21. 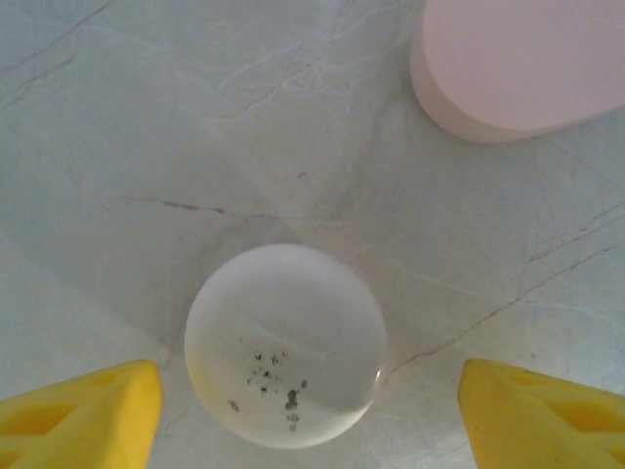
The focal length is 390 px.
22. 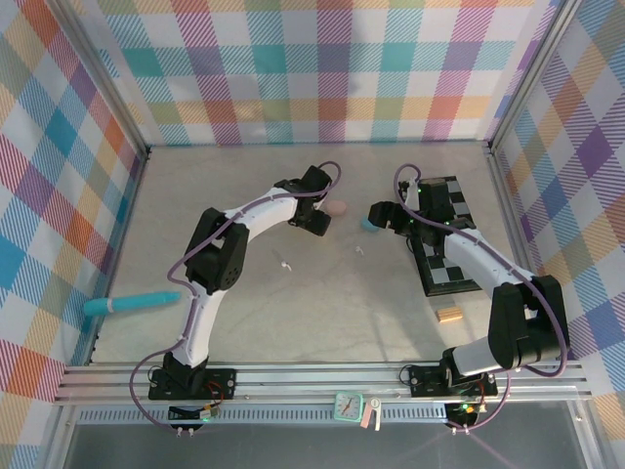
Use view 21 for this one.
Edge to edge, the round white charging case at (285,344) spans 4.8cm.
